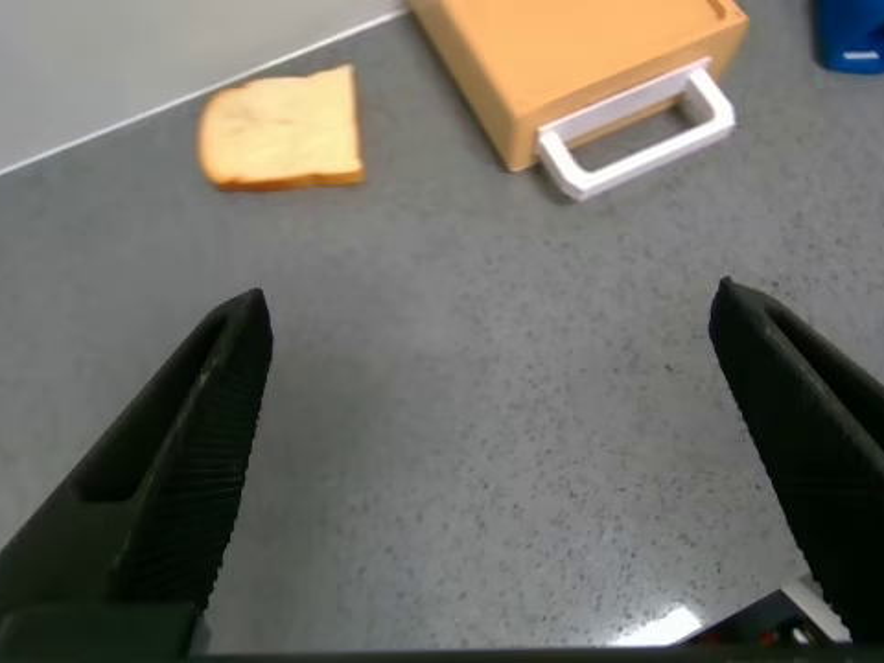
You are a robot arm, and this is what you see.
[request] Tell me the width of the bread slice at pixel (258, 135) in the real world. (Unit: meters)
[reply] Around 0.131 m, I'd say.
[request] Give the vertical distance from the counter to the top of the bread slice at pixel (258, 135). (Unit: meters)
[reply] It reaches 0.021 m.
